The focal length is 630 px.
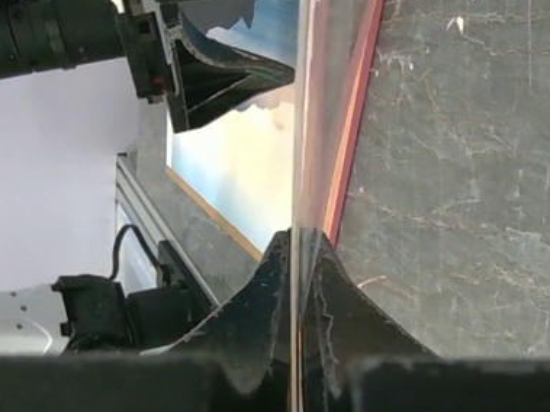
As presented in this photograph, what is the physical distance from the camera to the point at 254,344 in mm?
82

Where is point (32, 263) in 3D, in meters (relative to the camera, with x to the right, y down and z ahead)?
(-0.349, 0.082, 0.932)

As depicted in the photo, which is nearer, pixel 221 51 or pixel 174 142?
pixel 221 51

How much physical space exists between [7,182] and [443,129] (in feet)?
2.29

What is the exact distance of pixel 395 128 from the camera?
35.9 cm

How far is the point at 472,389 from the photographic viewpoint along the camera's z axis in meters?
0.03

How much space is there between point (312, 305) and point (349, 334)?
0.54 inches

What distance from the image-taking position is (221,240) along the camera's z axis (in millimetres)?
610

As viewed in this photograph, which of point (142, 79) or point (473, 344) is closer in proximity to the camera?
point (473, 344)

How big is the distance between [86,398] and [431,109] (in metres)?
0.32

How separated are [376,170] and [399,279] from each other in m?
0.07

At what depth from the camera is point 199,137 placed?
0.62 m

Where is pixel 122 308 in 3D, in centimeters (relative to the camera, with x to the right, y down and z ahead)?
(-14.9, 10.0, 63.4)

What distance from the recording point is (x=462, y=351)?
335mm

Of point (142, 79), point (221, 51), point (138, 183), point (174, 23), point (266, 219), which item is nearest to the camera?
point (174, 23)

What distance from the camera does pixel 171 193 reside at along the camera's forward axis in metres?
0.72

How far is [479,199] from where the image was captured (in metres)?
0.31

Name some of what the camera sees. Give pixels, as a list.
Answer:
- sheet (322, 39)
